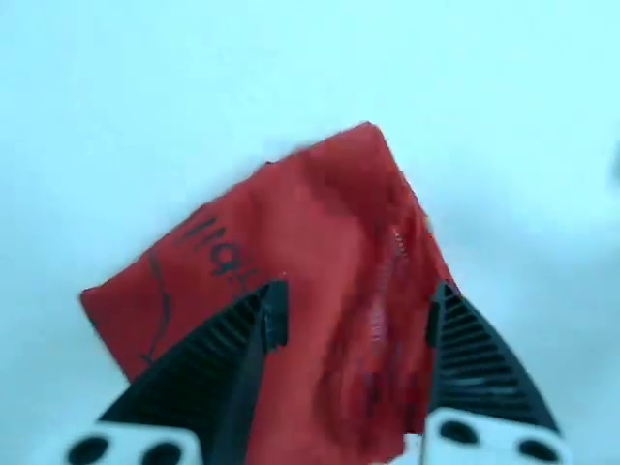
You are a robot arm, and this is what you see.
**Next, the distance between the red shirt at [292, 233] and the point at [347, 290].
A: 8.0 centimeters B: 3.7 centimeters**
B

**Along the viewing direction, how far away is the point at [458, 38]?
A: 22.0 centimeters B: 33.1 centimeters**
A

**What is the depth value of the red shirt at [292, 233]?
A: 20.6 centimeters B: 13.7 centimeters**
A

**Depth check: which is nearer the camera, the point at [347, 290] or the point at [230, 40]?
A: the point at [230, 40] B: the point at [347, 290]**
B

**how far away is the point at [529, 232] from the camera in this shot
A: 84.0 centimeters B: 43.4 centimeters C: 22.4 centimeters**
C

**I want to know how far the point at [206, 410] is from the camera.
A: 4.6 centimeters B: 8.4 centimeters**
B

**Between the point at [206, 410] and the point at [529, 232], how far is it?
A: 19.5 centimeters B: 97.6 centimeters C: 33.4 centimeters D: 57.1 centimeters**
A

